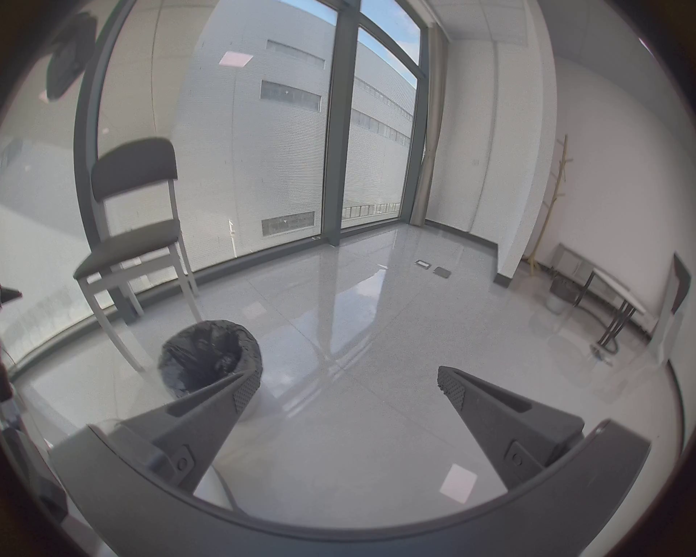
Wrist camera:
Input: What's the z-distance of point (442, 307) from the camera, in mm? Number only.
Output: 981
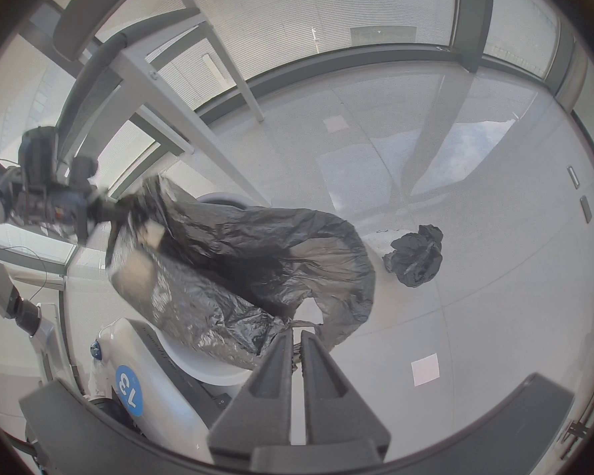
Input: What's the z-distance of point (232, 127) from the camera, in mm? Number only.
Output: 575
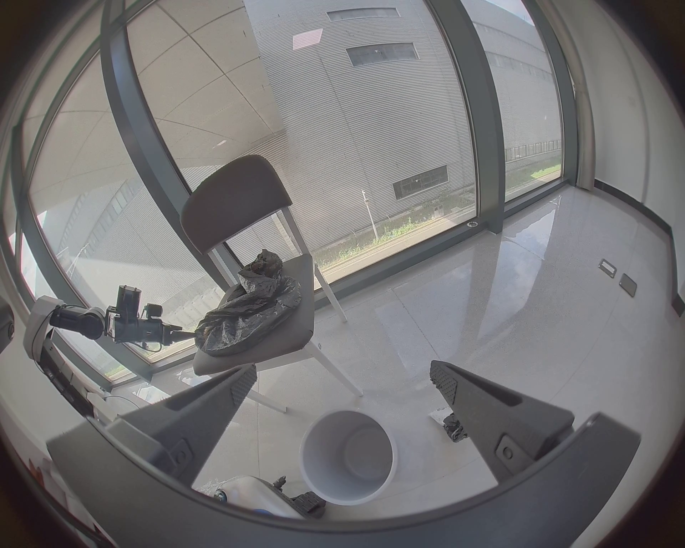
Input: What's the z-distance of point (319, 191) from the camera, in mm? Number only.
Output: 768
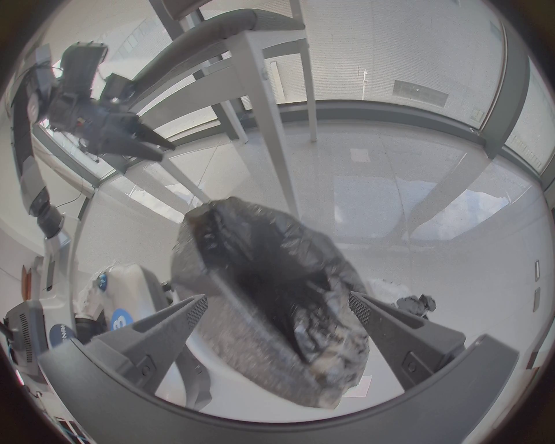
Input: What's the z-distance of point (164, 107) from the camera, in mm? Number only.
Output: 160
